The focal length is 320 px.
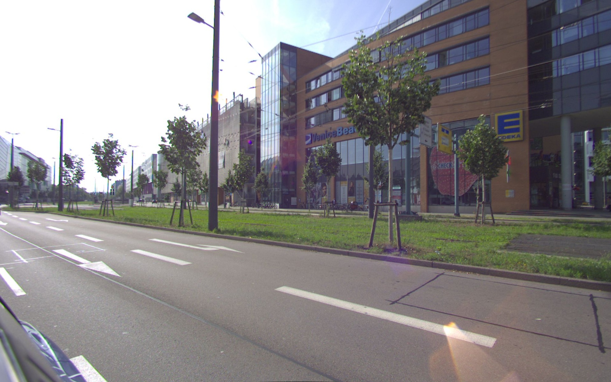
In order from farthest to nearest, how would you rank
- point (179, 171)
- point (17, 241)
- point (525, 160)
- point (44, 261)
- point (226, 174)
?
point (226, 174) → point (525, 160) → point (179, 171) → point (17, 241) → point (44, 261)

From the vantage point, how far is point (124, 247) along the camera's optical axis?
9.51m

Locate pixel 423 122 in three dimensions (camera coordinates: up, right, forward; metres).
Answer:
(1.70, 3.17, 8.20)

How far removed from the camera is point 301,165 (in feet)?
188

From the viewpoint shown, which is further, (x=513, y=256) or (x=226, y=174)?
(x=226, y=174)

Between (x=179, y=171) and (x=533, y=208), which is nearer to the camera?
(x=179, y=171)

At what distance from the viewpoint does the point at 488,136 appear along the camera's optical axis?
58.3 ft

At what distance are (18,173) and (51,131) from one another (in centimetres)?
1962

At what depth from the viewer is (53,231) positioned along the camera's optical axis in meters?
15.0

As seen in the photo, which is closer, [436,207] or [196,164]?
[196,164]

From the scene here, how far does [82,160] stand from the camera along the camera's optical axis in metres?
32.6

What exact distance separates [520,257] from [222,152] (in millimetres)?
73614

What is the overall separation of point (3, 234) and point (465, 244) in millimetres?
19015

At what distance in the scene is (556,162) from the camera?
3779 cm

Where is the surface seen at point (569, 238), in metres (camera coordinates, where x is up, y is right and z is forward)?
(-1.92, 10.93, 12.90)

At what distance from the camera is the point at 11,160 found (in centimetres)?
5279

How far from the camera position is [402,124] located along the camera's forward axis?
809cm

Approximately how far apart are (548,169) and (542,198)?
3.14 meters

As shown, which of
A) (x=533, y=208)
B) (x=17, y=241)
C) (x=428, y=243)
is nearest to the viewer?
(x=428, y=243)

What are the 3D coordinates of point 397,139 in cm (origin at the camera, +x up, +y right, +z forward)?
(129, 256, 837)

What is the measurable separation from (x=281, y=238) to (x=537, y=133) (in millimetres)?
43196

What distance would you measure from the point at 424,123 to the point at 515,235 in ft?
28.6

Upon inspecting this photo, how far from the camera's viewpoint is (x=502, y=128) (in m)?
32.8
